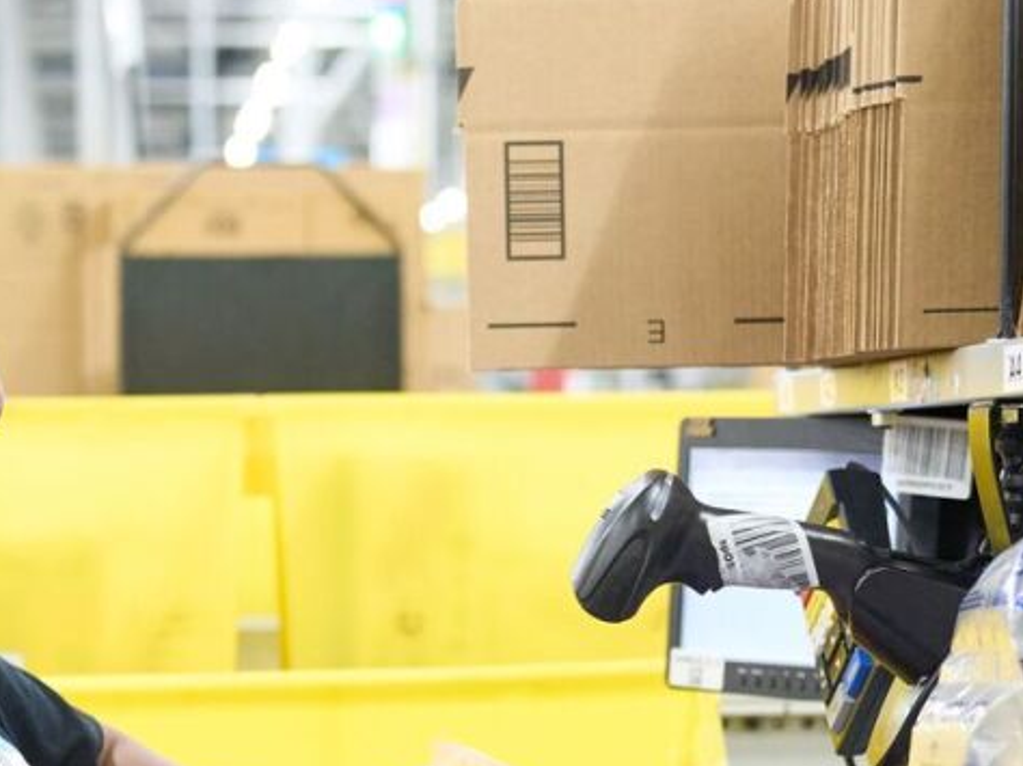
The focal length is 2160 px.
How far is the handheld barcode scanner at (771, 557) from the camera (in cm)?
145.1
